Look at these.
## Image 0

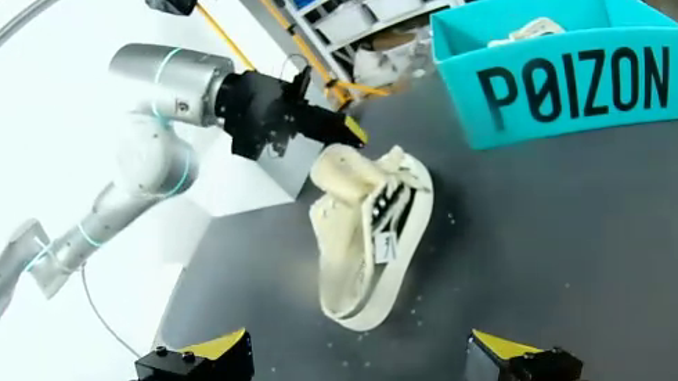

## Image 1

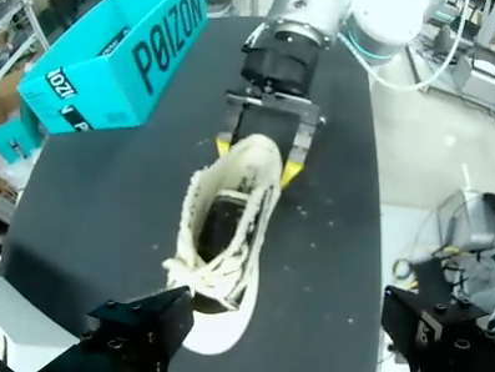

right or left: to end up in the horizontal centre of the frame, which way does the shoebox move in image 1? Right.
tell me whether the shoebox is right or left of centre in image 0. Right.
